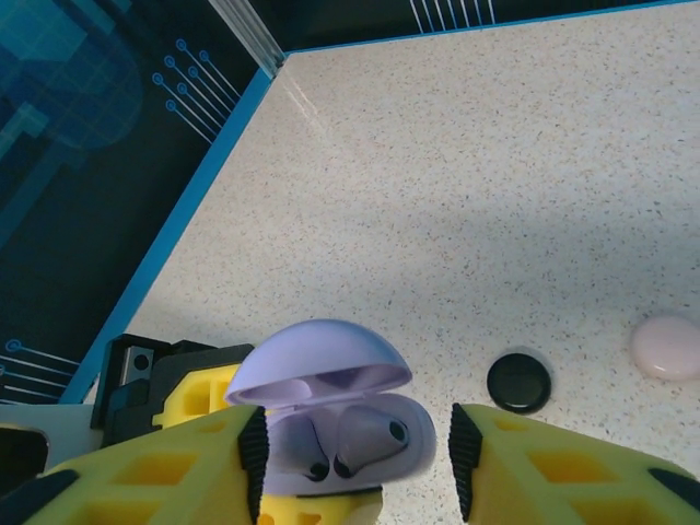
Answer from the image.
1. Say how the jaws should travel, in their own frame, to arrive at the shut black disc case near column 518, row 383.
It's 0.130 meters right, 0.160 meters down and 0.195 meters forward in the gripper's frame.
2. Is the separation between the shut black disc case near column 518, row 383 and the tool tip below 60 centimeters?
Yes.
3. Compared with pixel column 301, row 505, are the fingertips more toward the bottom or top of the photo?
The fingertips are closer to the top edge than pixel column 301, row 505.
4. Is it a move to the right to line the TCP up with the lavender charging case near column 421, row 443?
Yes.
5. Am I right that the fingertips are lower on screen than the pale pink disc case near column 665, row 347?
Yes.
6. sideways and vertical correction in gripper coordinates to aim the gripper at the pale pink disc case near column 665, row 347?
The in-plane displacement from the gripper axis to the pale pink disc case near column 665, row 347 amounts to 0.223 meters right and 0.114 meters down.
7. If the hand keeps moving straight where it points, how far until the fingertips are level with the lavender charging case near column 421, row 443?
Something like 0.005 meters.
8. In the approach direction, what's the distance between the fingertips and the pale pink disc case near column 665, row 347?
Around 0.180 meters to go.
